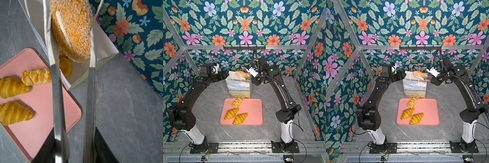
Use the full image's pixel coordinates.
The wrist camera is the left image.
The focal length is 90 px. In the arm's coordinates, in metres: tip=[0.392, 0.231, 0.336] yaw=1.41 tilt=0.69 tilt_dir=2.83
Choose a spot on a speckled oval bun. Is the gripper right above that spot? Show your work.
Speckled oval bun: at (71, 28)
Where the gripper would land: (64, 106)
Error right in the image ≈ -0.003 m
Error up in the image ≈ 0.100 m
Image right, in the arm's axes = (cos(yaw), sin(yaw)) = (cos(1.41), sin(1.41)) = (0.160, 0.987)
Image up, in the arm's axes = (-sin(yaw), cos(yaw)) = (-0.987, 0.160)
Move = error right × image right + error up × image up = -0.003 × (0.160, 0.987) + 0.100 × (-0.987, 0.160) = (-0.099, 0.013) m
Target = tip + move = (0.392, 0.231) + (-0.099, 0.013) = (0.293, 0.244) m
Distance to move = √((-0.099)² + 0.013²) = 0.100 m
Lined up (within 0.02 m)? 0.100 ≥ 0.02, so no
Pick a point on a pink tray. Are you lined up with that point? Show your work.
Pink tray: at (43, 120)
Where the gripper would land: (64, 106)
Error right in the image ≈ -0.085 m
Error up in the image ≈ -0.049 m
Image right, in the arm's axes = (cos(yaw), sin(yaw)) = (cos(1.41), sin(1.41)) = (0.160, 0.987)
Image up, in the arm's axes = (-sin(yaw), cos(yaw)) = (-0.987, 0.160)
Move = error right × image right + error up × image up = -0.085 × (0.160, 0.987) + (-0.049) × (-0.987, 0.160) = (0.035, -0.092) m
Target = tip + move = (0.392, 0.231) + (0.035, -0.092) = (0.427, 0.139) m
Distance to move = √(0.035² + (-0.092)²) = 0.098 m
Lined up (within 0.02 m)? 0.098 ≥ 0.02, so no
